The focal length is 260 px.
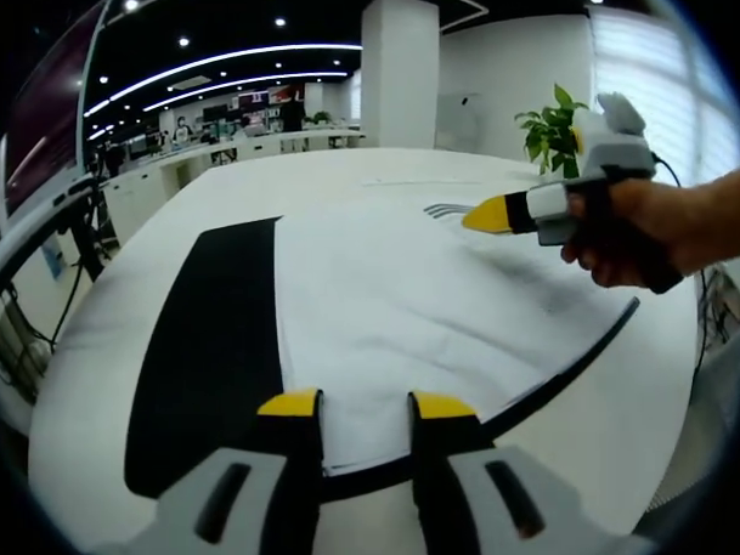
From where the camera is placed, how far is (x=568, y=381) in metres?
0.120

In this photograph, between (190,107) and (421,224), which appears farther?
(190,107)

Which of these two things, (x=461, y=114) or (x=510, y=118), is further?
(x=461, y=114)

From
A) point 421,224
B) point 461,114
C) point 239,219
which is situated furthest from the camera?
point 461,114

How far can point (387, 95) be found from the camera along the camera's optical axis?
2207 millimetres

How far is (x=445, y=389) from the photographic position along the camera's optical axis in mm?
121

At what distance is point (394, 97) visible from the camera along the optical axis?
88.57 inches

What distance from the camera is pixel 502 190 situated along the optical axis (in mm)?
503

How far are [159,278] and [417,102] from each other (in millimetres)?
3023

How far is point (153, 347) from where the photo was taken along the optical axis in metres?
0.133

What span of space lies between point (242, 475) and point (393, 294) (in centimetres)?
15.5

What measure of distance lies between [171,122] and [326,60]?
3.968 meters

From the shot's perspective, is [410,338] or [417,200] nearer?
[410,338]

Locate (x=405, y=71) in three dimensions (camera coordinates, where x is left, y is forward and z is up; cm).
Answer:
(-39.2, 208.5, 223.5)

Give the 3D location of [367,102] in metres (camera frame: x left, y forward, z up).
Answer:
(0.021, 2.470, 2.030)

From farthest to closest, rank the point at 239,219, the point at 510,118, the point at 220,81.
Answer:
the point at 220,81 > the point at 510,118 > the point at 239,219

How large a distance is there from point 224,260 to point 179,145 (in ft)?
18.886

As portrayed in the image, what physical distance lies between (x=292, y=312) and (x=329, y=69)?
7.481 m

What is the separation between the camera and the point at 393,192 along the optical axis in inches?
16.43

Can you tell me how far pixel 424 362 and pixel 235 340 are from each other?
121mm

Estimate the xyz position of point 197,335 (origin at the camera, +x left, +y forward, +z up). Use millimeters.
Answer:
(123, 149, -42)

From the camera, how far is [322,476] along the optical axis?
83mm

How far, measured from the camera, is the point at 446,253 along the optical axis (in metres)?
0.233
